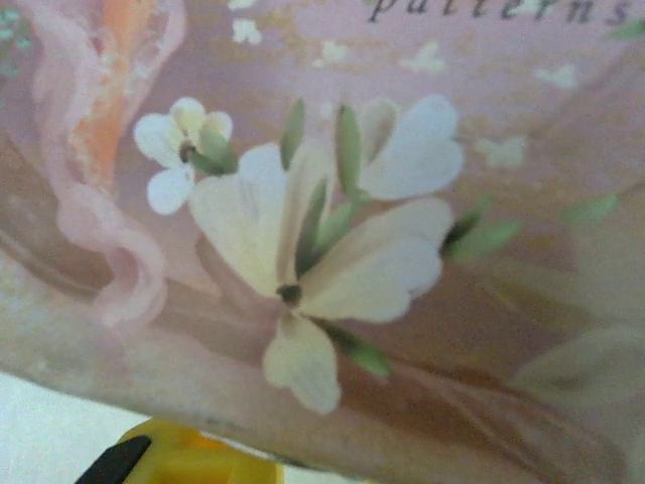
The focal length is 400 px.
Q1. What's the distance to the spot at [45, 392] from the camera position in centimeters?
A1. 14.1 centimetres.

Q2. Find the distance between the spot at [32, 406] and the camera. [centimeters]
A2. 14.1 centimetres.

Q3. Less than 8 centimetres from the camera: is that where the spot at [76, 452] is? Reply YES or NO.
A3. NO.

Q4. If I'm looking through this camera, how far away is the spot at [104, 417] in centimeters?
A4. 13.6 centimetres.

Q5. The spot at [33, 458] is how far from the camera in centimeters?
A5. 14.0 centimetres.

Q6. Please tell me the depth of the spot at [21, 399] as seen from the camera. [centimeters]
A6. 14.2 centimetres.

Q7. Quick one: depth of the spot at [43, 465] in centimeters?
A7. 13.9 centimetres.

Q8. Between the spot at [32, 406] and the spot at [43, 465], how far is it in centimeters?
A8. 2.1 centimetres.

